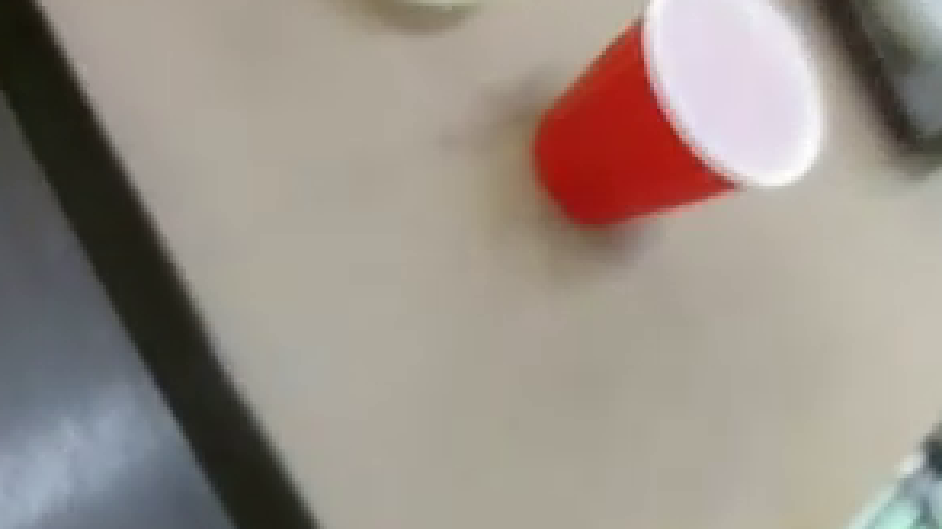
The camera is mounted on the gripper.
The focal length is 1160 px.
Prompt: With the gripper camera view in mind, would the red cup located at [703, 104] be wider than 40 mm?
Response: yep

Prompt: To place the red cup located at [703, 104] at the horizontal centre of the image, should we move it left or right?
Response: left

